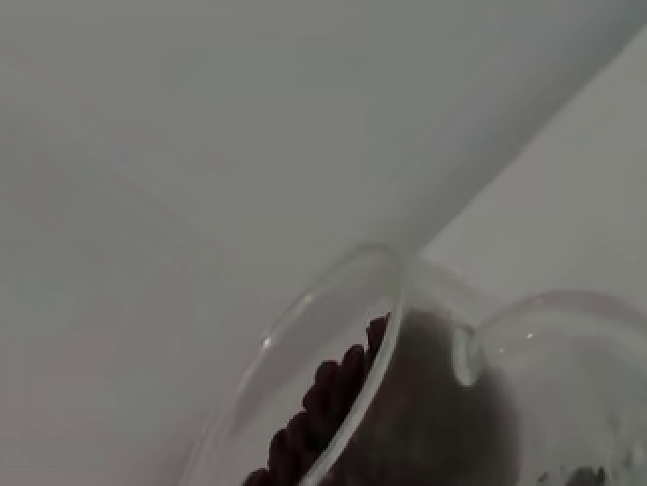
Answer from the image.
<question>Depth estimate for pixel (85, 458), please.</question>
<answer>54.2cm</answer>
<question>In this picture, how far from the camera is pixel (146, 329)?</question>
<answer>50.9cm</answer>
<question>Checking: how far is pixel (304, 82) from pixel (85, 458)?</question>
<answer>20.3cm</answer>
<question>Where along the depth axis is pixel (148, 270), counting from the camera?</question>
<answer>49.4cm</answer>
<question>What depth does the camera see pixel (94, 49) at?</question>
<answer>44.1cm</answer>
<question>Camera-to-pixel (53, 61) range?</question>
<answer>44.2cm</answer>
<question>Is pixel (269, 302) less than 100cm away from where the picture was taken?</question>
<answer>yep</answer>
